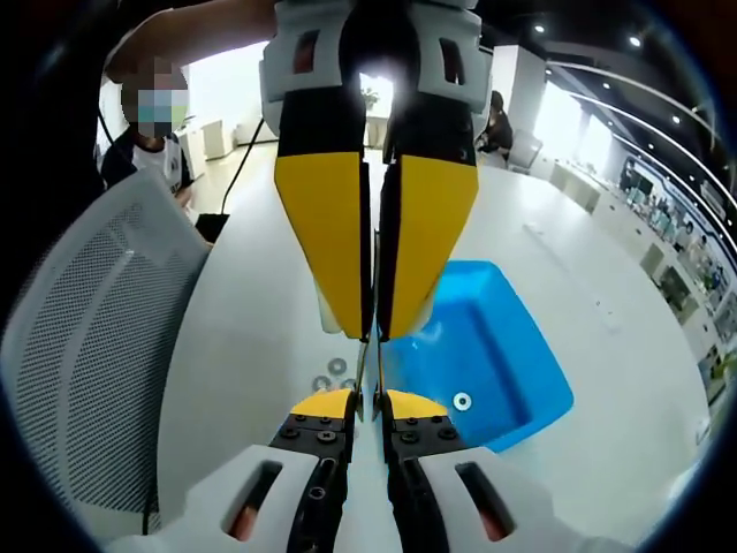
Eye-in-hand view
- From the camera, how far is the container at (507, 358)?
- 7.8 inches
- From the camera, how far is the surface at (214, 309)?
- 8.6 inches
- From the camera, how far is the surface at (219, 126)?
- 102.6 inches
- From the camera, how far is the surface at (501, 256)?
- 13.2 inches
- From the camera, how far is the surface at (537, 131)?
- 105.1 inches
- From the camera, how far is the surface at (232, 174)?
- 97.3 inches
